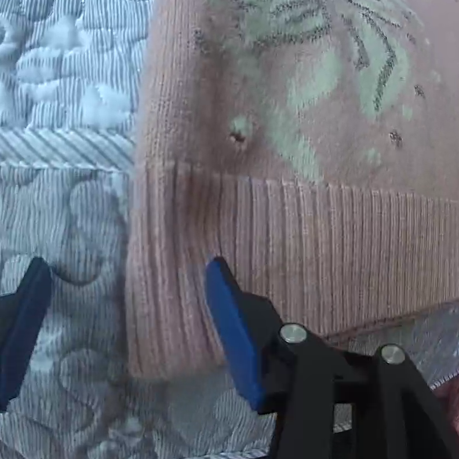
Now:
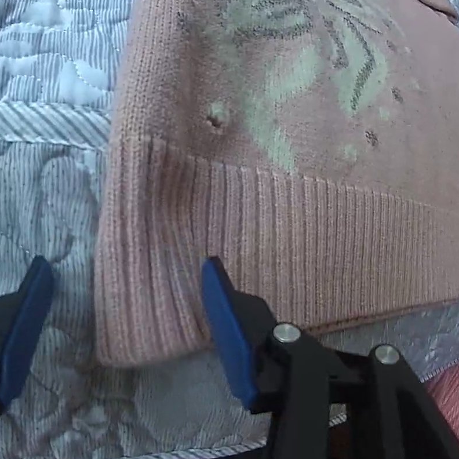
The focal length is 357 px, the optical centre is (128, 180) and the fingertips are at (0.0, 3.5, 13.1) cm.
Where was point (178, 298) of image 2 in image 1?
[206, 315]
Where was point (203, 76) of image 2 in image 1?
[224, 92]
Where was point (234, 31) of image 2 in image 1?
[253, 41]
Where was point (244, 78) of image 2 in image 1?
[265, 90]
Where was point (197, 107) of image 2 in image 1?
[220, 125]
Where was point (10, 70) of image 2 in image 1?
[33, 97]
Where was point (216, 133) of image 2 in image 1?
[240, 149]
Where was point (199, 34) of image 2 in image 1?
[218, 50]
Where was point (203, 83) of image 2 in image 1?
[224, 100]
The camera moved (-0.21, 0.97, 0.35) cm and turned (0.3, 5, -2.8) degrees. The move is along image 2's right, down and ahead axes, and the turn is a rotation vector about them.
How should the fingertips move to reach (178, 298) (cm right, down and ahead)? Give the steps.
Match in image 1: (206, 315)
Lens distortion: too large to triangulate
Depth ≈ 12.2 cm
Right of the camera ≈ 1.8 cm
Down from the camera ≈ 4.2 cm
From the fingertips = (right, down, depth) - fingertips = (1.8, 4.2, 12.2) - (0.0, 3.5, 13.1) = (1.8, 0.7, -0.9) cm
Between the fingers? yes
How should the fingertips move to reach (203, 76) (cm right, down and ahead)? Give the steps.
Match in image 1: (224, 92)
Lens distortion: small
Corrected for the turn = (224, 92) rotated by (-0.3, -5, 2.8) degrees = (195, 100)
Shift in y = 100 - 76 = 24 px
Pixels from centre = 100 - 180 = -80 px
Depth = (focal length × move down - pixels from centre × move ahead) / shift = (357 × 0.97 - (-80) × 0.35) / 24 = (346.29 - (-28)) / 24 = 374.29 / 24 = 15.6 cm
Right of the camera ≈ 3.4 cm
Down from the camera ≈ -4.8 cm
From the fingertips = (right, down, depth) - fingertips = (3.4, -4.8, 15.6) - (0.0, 3.5, 13.1) = (3.4, -8.3, 2.5) cm
Between the fingers? no
